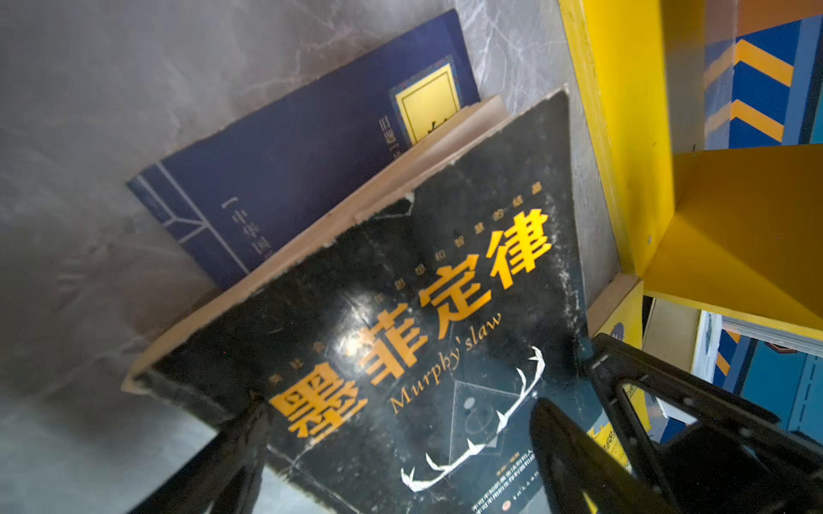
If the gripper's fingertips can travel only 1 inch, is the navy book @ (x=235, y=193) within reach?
No.
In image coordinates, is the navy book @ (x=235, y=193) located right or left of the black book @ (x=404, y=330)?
Left.
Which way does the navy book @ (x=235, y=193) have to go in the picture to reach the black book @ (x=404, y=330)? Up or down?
Down.
